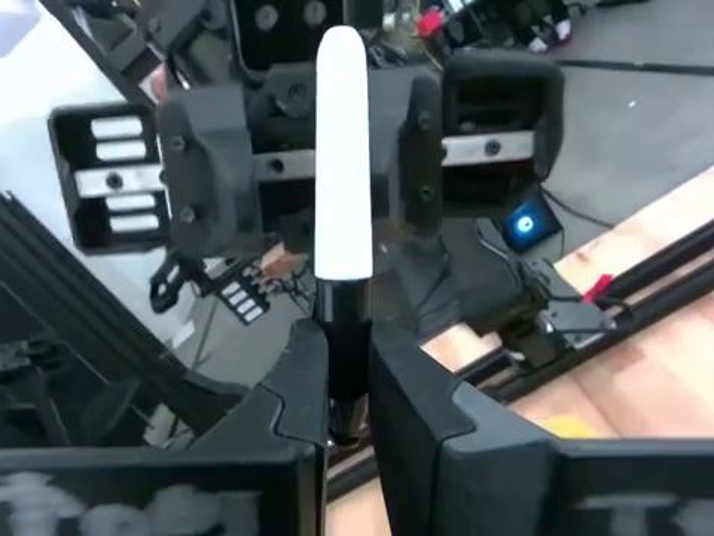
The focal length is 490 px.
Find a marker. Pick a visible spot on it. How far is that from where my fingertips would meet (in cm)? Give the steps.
Where the fingertips would meet: at (355, 347), depth ≈ 10.9 cm
Marker: at (342, 121), depth ≈ 10.3 cm
Ahead = object depth - fingertip depth = 10.3 - 10.9 = -0.6 cm
Right of the fingertips ≈ -0.3 cm
Down from the fingertips ≈ -4.9 cm
Total distance = sqrt(ahead^2 + right^2 + down^2) = sqrt((-0.6)^2 + (-0.3)^2 + (-4.9)^2) = 4.9 cm
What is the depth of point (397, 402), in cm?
7.7
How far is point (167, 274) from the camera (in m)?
1.67
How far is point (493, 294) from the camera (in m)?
0.51
